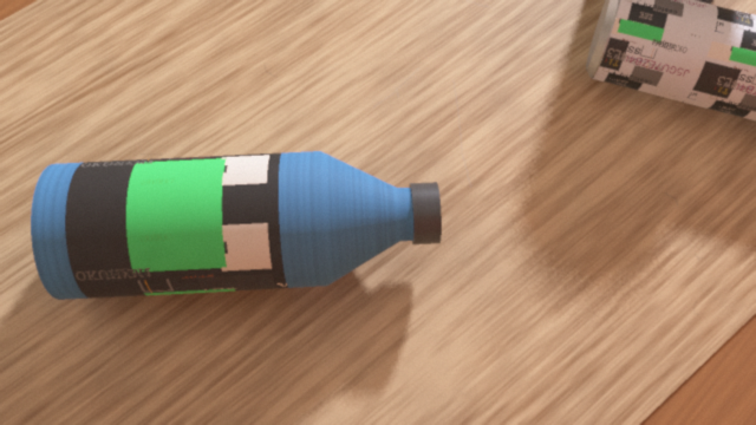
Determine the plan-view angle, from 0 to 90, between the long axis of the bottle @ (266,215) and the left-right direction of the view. 3 degrees.
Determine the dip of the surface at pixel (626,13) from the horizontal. 15 degrees.
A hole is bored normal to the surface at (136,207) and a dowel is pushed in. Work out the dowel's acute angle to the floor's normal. 9 degrees.
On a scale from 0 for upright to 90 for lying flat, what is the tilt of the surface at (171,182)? 77 degrees.
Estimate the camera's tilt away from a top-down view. 25 degrees.
